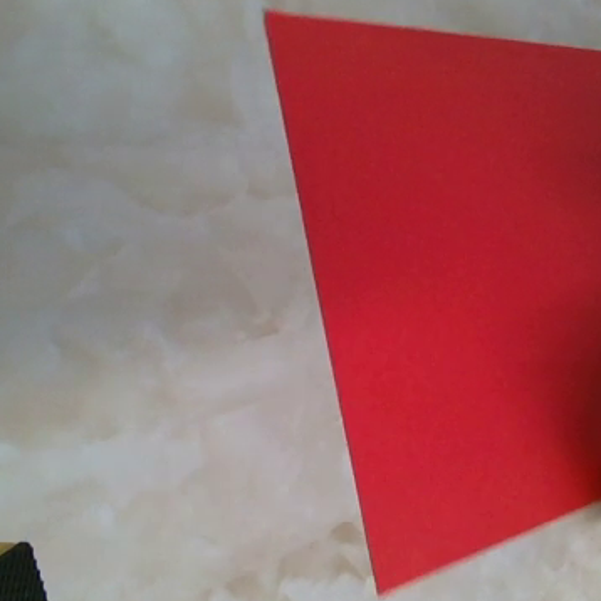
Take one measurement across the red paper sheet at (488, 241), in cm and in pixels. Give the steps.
Real span: about 19.6 cm
Edges: (447, 34), (545, 521)
Apparent span = sqrt((545 - 447)^2 + (521 - 34)^2) = 497 px
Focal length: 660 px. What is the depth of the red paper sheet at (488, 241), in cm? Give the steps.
Distance from the camera = focal length * real span / apparent span = 660 * 19.6 / 497 = 26.0 cm
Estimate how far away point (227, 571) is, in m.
0.192
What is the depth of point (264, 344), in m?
0.206
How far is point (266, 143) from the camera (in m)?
0.215
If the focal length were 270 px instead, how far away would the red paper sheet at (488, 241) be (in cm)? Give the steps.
Distance from the camera = focal length * real span / apparent span = 270 * 19.6 / 497 = 10.6 cm
